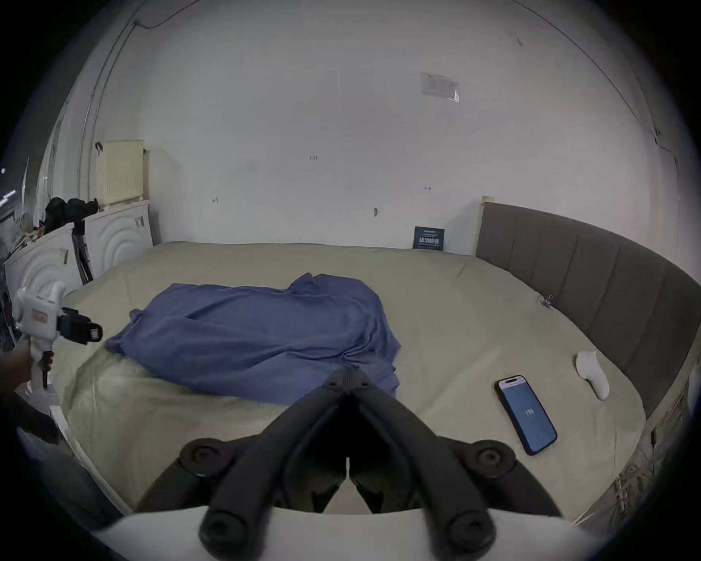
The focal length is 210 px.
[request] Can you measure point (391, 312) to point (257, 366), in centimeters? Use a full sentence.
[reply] The vector from point (391, 312) to point (257, 366) has a length of 31.4cm.
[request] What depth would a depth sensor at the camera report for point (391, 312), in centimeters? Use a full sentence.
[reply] Looking through the camera, point (391, 312) is about 47.8cm away.
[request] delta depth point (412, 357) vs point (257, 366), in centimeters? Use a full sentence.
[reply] Along the optical axis, point (412, 357) lies beyond point (257, 366) by 4.7cm.
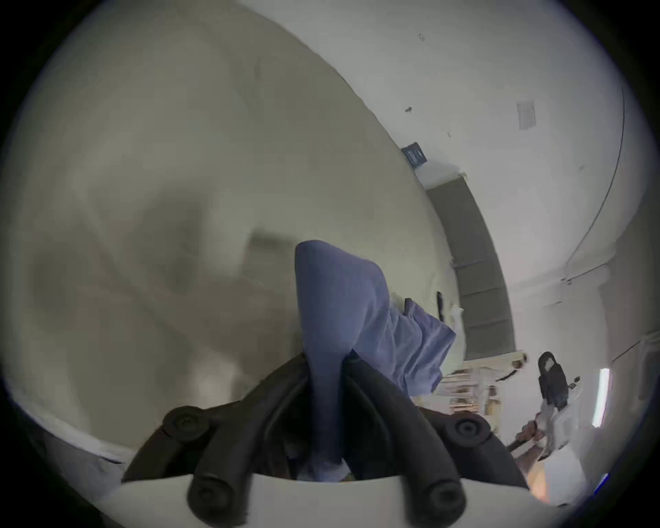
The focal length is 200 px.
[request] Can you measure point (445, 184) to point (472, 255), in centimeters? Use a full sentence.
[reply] The vector from point (445, 184) to point (472, 255) has a length of 57.5cm.
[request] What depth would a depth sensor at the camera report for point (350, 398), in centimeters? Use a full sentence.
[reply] Looking through the camera, point (350, 398) is about 7.4cm away.
